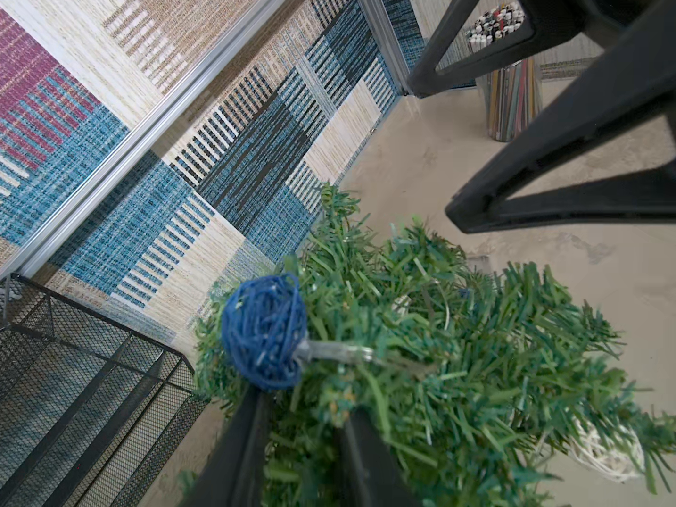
1. How broad is the blue ball at (265,315) (meters)? No need to be exact.
Close to 0.02 metres.
2. the depth at the blue ball at (265,315) (meters)? No need to be exact.
0.09 metres or so.
